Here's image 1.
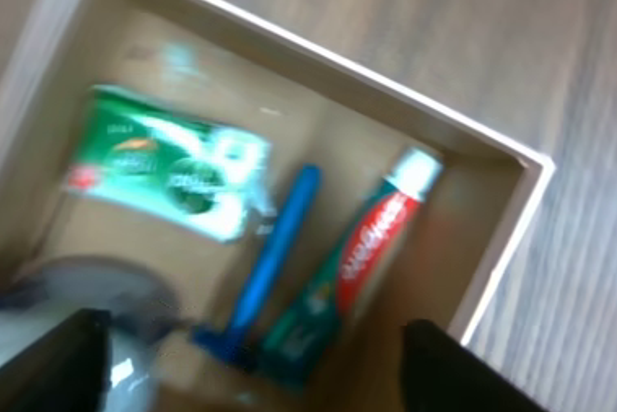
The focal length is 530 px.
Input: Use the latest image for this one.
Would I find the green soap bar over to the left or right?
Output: Left
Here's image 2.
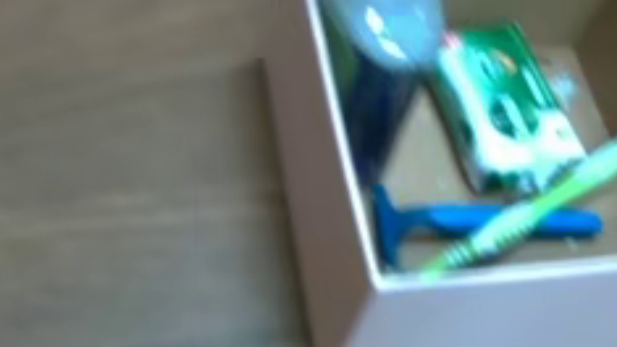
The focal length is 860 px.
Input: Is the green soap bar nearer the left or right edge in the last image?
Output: Right
